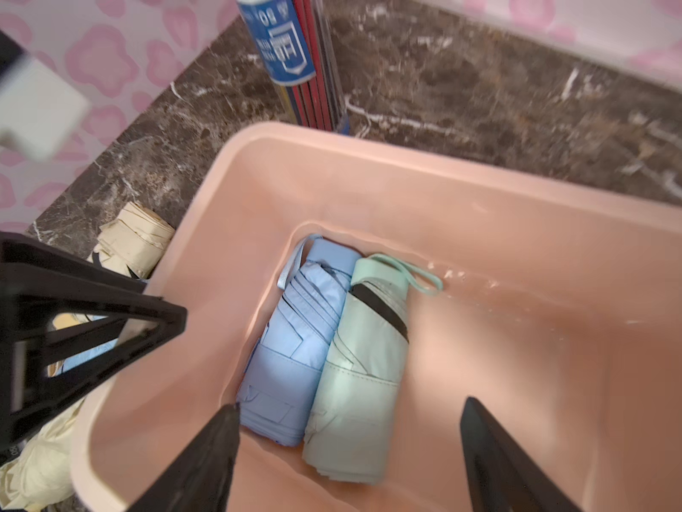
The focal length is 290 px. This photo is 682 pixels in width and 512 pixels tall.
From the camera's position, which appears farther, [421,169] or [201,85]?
[201,85]

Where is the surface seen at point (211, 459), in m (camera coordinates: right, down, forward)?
(-0.035, 0.051, 0.076)

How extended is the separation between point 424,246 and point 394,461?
0.535 feet

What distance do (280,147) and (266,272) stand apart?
9.7cm

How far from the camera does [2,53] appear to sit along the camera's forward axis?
0.285 ft

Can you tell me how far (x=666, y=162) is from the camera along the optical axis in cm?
27.7

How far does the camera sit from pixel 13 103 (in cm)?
9.1

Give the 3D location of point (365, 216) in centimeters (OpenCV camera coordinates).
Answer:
(1.9, -2.8, 22.3)

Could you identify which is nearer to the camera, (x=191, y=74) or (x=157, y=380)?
(x=157, y=380)

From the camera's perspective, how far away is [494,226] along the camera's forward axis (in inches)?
6.93

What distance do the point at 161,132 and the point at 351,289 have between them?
0.383m

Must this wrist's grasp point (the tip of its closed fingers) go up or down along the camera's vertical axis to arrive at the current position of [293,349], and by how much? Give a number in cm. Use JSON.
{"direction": "down", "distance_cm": 2.0}

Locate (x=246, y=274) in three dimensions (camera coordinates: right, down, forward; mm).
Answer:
(-73, 13, 219)

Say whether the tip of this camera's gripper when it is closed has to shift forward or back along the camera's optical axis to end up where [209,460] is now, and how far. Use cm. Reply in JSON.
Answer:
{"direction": "back", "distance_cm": 2.0}

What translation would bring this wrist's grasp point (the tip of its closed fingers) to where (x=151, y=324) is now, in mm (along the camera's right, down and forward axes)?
(-105, -17, 57)

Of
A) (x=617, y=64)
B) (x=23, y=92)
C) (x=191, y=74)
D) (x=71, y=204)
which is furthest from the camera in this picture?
(x=191, y=74)

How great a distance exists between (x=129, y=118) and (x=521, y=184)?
0.573 m

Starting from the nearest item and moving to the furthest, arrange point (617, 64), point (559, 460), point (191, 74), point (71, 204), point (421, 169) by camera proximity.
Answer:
point (421, 169)
point (559, 460)
point (617, 64)
point (71, 204)
point (191, 74)

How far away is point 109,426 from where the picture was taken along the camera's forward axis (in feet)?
0.500

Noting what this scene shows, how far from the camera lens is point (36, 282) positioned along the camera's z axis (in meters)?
0.090

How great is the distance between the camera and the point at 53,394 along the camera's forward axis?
0.105 m

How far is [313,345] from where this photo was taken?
0.767ft

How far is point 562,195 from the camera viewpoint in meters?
0.143

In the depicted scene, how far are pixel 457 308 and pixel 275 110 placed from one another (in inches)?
12.96

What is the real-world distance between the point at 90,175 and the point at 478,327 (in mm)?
551

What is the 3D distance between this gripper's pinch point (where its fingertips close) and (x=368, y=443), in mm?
132

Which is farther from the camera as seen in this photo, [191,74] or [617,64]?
[191,74]
